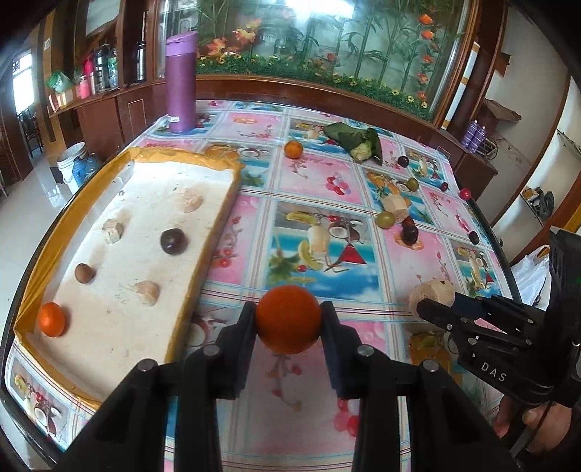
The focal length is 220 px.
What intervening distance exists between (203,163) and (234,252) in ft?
0.438

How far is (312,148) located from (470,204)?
0.422m

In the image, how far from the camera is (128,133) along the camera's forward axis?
1.000 metres

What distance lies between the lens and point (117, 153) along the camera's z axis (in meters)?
0.295

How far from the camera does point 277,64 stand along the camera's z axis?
2.976 feet

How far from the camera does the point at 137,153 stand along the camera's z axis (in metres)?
0.241

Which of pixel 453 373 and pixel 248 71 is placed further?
pixel 248 71

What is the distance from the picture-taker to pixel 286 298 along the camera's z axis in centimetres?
10.3

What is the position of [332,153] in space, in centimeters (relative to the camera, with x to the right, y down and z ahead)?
(8.7, -18.7, 39.5)

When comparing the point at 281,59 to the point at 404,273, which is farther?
the point at 281,59

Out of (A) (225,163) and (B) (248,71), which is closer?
(A) (225,163)

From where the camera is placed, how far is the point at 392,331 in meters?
0.195

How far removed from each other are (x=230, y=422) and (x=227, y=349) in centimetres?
10.5

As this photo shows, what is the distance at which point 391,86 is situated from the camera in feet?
3.102

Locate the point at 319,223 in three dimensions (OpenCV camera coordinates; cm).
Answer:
(4.0, -3.3, 26.7)

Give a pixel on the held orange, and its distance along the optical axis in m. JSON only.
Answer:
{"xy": [288, 318], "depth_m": 0.097}

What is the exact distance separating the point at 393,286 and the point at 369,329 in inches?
2.58

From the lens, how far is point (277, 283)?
8.30 inches
